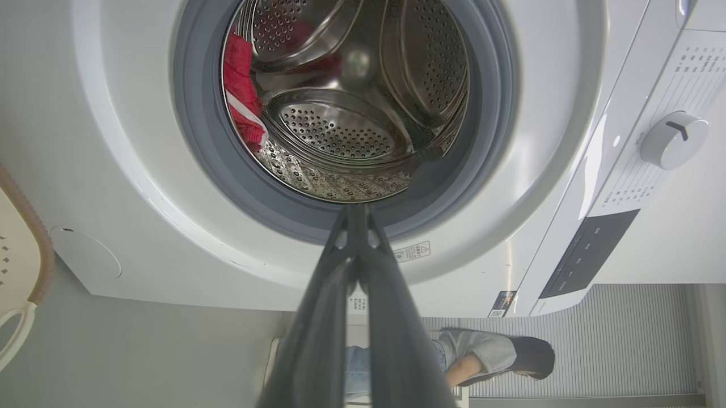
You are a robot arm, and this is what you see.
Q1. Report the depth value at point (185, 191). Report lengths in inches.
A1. That's 13.9 in.

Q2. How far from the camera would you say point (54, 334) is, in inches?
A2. Maybe 17.2 in.

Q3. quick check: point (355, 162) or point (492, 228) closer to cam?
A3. Point (492, 228) is nearer.

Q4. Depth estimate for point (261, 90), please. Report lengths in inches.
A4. Depth: 25.9 in.

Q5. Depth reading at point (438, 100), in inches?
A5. That's 24.7 in.

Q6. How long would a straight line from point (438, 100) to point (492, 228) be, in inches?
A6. I'd say 14.9 in.

